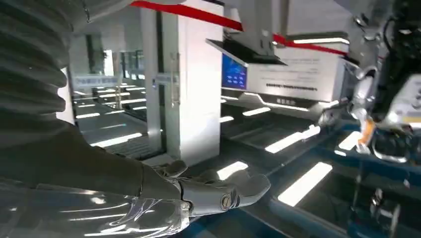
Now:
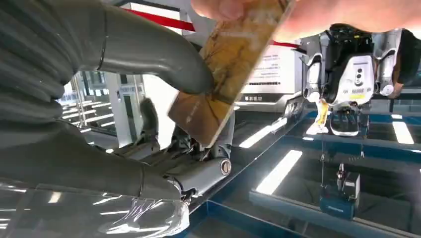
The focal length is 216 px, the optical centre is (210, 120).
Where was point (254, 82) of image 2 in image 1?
[289, 85]
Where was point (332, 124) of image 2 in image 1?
[375, 146]
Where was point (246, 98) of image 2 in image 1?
[279, 100]
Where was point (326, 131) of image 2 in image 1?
[367, 151]
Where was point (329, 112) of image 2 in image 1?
[375, 132]
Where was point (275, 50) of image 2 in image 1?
[317, 54]
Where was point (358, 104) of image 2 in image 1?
[412, 128]
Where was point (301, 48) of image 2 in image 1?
[349, 57]
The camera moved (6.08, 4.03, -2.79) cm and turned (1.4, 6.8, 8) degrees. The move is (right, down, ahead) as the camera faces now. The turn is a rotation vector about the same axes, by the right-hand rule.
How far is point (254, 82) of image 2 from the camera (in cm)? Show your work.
In image 1: (289, 85)
Lens distortion: small
Corrected for the turn = (289, 85) rotated by (-1.4, -6.8, -8) degrees = (256, 83)
Parallax in x = 256 - 254 = 2 px, too small to triangulate
Depth by eye ≈ 739.4 cm
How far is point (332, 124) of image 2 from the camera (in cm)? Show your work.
In image 1: (375, 146)
Lens distortion: small
Corrected for the turn = (375, 146) rotated by (-1.4, -6.8, -8) degrees = (340, 129)
Parallax in x = 340 - 332 = 8 px, too small to triangulate
Depth by eye ≈ 190.7 cm
